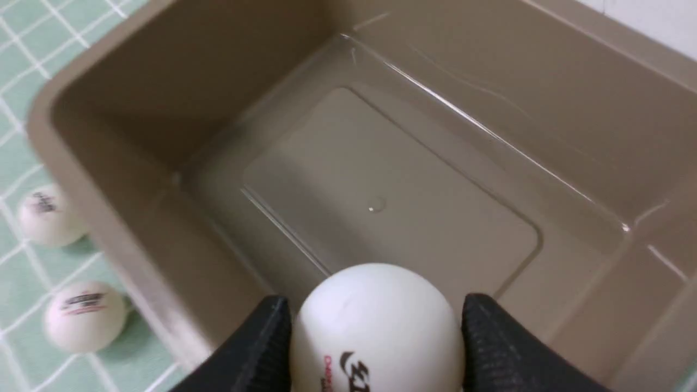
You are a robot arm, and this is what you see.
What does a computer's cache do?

It keeps frequently used data close at hand so the computer can get to it faster.

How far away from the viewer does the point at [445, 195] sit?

Approx. 11.7 inches.

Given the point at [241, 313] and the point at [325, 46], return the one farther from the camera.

The point at [325, 46].

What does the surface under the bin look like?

It is a pale green surface with a white checked pattern.

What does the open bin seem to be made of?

It seems to be made of smooth molded plastic.

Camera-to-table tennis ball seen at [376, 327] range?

Approx. 3.8 inches.

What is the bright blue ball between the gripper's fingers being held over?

The ball between the fingers is white with dark markings, not bright blue, and it is held over the bin.

